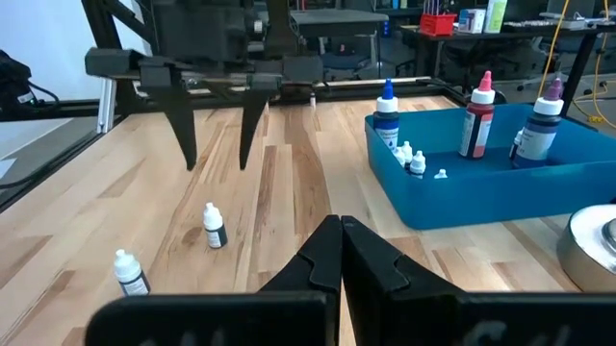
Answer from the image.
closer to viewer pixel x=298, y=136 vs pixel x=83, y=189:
Pixel x=83, y=189
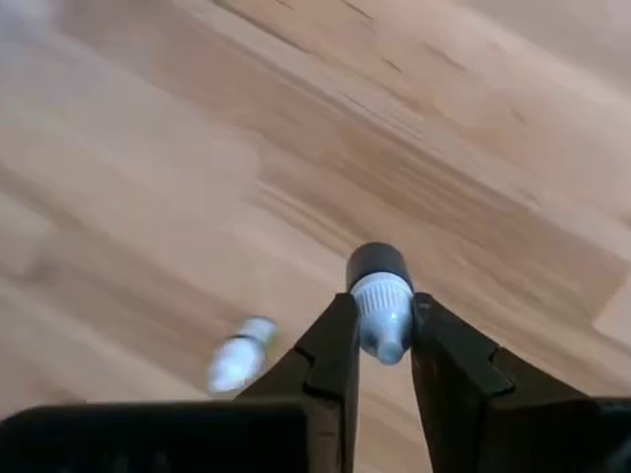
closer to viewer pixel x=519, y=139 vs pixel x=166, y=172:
Pixel x=519, y=139
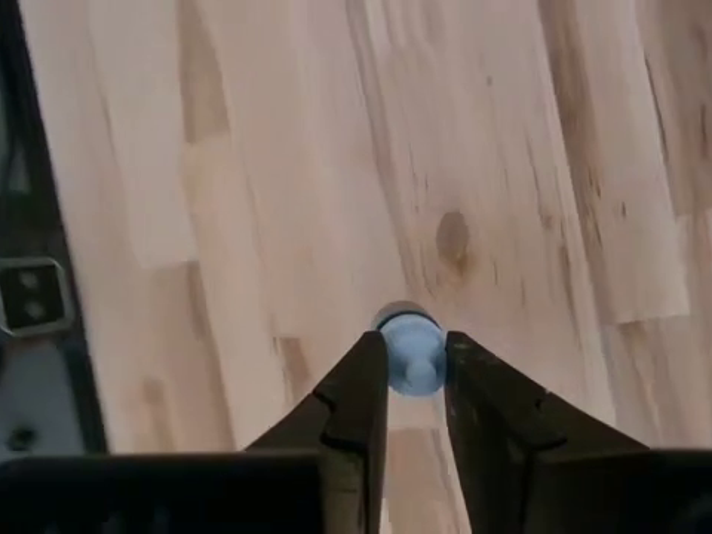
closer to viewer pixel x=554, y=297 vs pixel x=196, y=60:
Pixel x=554, y=297
